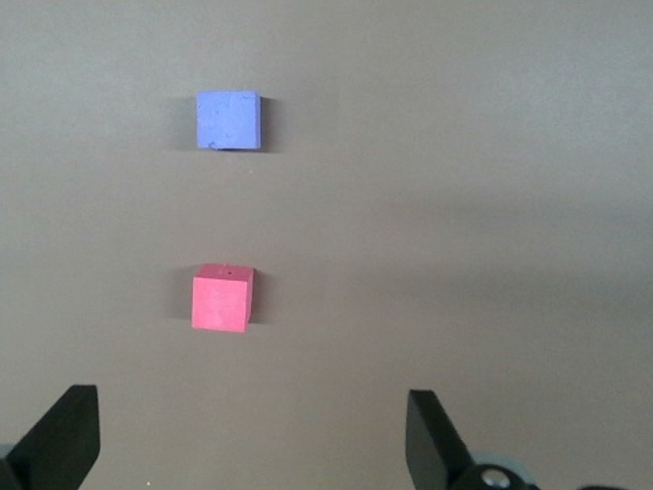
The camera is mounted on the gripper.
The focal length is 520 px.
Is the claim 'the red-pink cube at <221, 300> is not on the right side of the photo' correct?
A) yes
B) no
A
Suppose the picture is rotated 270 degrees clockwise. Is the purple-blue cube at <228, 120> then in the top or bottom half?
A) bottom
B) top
A
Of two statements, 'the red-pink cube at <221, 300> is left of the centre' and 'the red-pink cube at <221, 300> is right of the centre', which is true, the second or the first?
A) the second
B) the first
B
